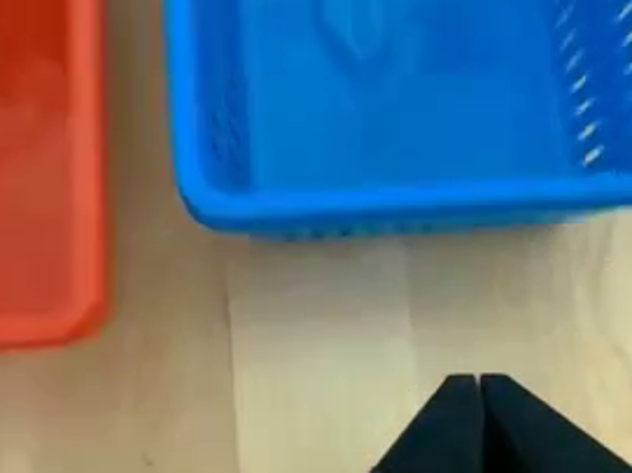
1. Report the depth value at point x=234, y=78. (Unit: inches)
7.8 inches.
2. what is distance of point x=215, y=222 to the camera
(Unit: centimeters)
14.5 centimeters.
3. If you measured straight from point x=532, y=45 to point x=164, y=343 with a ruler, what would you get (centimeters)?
13.3 centimeters.
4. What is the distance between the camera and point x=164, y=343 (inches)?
7.4 inches.
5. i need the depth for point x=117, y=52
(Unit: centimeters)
21.0 centimeters.
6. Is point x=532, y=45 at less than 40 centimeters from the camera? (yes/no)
Yes.
